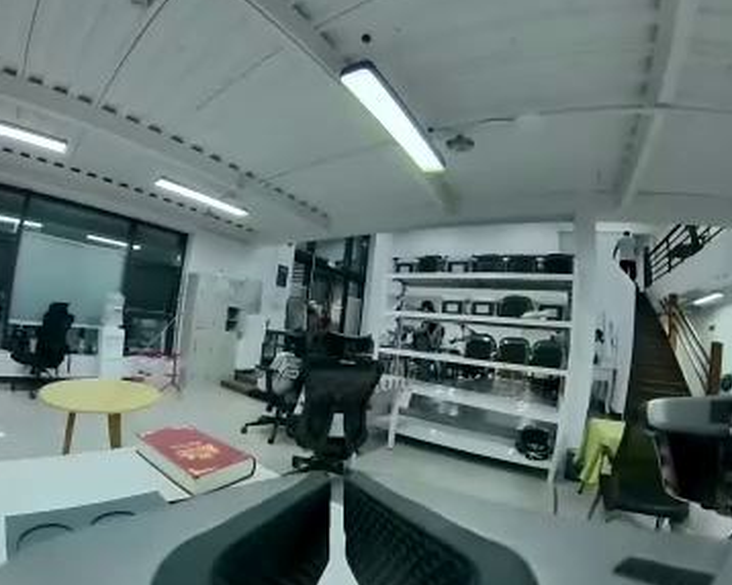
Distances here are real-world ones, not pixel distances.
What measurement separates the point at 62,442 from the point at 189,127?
3.083 meters

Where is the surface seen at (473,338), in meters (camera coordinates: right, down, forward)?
(1.117, 0.465, 3.130)

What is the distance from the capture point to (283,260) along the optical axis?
557.8 centimetres

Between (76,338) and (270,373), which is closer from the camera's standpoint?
(270,373)

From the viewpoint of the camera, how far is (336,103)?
2.270 m

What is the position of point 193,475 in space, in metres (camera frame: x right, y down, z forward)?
(-0.347, 0.371, 0.507)

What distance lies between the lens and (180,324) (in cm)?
439.9

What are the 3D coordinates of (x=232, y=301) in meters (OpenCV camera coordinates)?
(-2.275, 0.136, 4.967)

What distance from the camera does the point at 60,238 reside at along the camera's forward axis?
308.7 centimetres

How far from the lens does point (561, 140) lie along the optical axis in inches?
91.05

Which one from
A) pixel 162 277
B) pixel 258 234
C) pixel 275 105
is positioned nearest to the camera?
pixel 275 105

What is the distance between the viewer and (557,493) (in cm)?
213.9

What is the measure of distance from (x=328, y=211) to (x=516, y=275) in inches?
110.45

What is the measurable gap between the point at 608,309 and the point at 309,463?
18.565 ft

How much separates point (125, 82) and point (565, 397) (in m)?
4.653

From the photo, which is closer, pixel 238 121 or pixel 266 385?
pixel 238 121

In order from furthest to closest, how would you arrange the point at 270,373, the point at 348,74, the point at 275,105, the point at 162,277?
the point at 162,277
the point at 270,373
the point at 275,105
the point at 348,74

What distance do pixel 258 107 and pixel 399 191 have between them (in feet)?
6.391

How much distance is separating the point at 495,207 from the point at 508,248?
115.07 inches

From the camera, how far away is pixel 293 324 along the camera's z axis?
5.659 metres

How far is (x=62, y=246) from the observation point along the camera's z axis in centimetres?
310.8

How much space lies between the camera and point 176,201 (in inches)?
166.07

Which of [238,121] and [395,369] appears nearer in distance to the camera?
[238,121]
